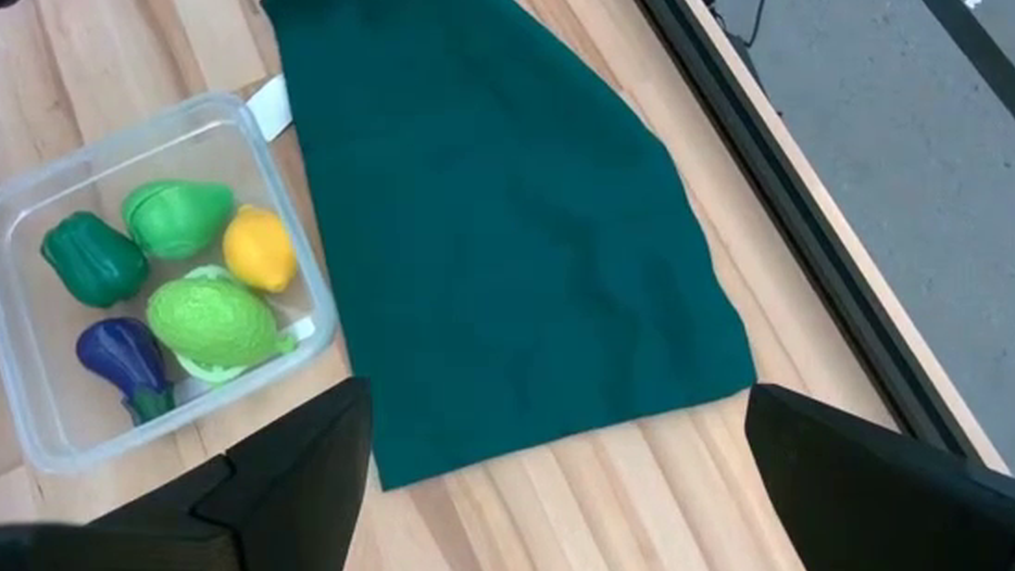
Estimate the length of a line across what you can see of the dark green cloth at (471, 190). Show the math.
Actual span ≈ 22.2 cm
Opposite edges: (321, 228), (661, 143)
Span in the image = sqrt((661 - 321)^2 + (228 - 143)^2) = 350 px
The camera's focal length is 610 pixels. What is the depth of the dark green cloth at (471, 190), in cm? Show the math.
Depth = focal length * actual span / span in the image = 610 * 22.2 / 350 = 38.7 cm
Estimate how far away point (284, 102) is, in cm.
40.9
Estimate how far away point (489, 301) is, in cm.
36.9
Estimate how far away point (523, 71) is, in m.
0.388
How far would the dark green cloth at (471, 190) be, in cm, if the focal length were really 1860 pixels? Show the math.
Depth = focal length * actual span / span in the image = 1860 * 22.2 / 350 = 118.0 cm
